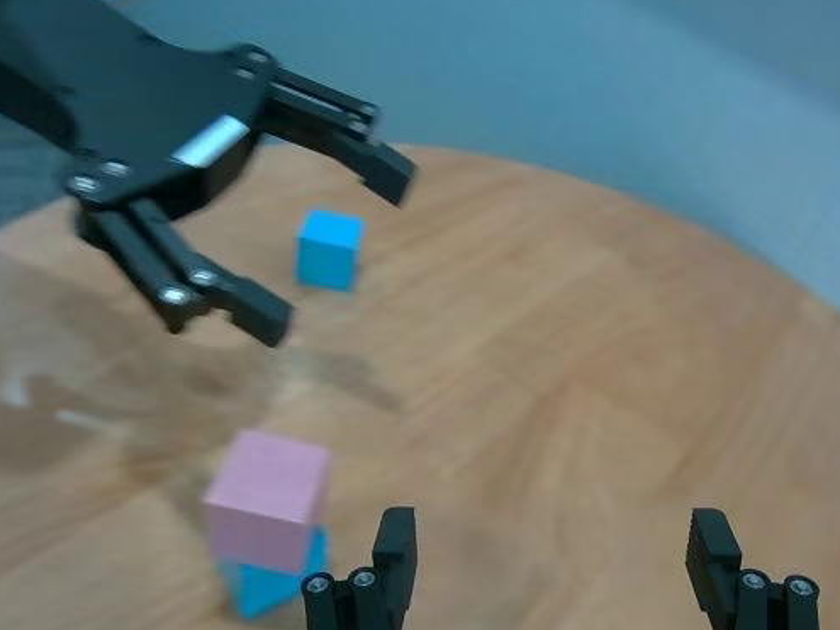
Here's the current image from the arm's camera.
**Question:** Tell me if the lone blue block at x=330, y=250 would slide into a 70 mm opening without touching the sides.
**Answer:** Yes.

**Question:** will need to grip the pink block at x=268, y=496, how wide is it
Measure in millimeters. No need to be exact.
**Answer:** About 32 mm.

